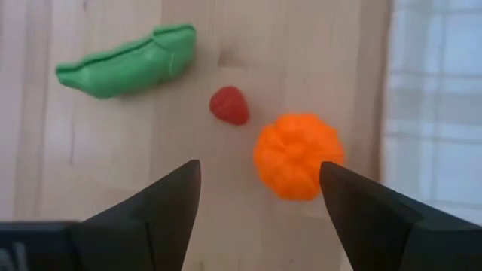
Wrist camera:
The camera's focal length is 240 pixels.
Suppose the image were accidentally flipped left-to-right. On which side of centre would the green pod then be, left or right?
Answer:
right
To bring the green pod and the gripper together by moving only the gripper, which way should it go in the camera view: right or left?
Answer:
left
